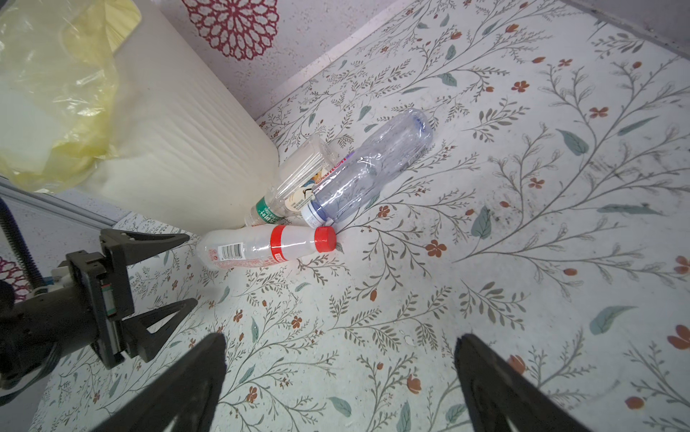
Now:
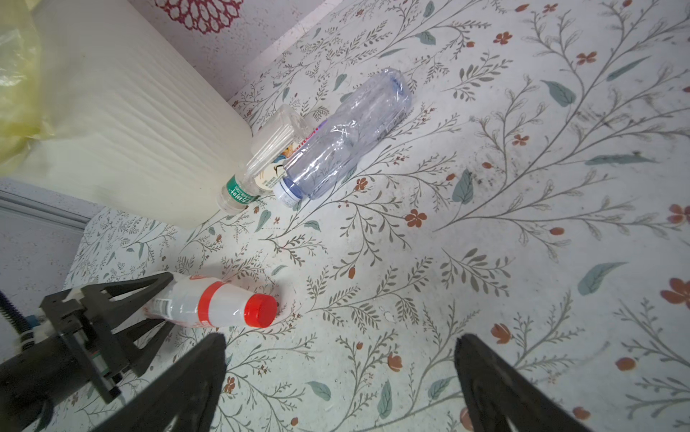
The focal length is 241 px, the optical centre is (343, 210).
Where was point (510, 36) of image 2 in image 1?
[527, 85]
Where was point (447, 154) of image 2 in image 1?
[467, 191]
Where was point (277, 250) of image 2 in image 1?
[301, 267]
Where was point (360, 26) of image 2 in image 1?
[385, 62]
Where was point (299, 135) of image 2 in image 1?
[327, 162]
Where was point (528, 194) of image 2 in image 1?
[543, 235]
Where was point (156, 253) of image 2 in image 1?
[181, 261]
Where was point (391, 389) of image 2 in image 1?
[410, 410]
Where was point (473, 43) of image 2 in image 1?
[492, 88]
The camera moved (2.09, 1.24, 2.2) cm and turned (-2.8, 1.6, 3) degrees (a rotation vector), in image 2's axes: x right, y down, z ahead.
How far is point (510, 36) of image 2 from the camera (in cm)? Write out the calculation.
Same point in image 1: (527, 85)
Lens distortion: small, but non-square pixels can throw off triangulation
Depth by eye ≈ 25.5 cm
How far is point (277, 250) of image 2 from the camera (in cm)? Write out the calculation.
Same point in image 1: (301, 267)
Lens distortion: small
With the camera's turn undone = (301, 267) rotated by (2.8, -1.6, -3) degrees = (297, 257)
Shift in x = 297 − 277 = 20 px
Pixels from centre = 297 − 343 = -46 px
Depth = (focal length × move right − pixels from centre × move ahead) / shift = (241 × 2.09 − (-46) × 2.2) / 20 = (503.69 − (-101.2)) / 20 = 604.89 / 20 = 30.2 cm
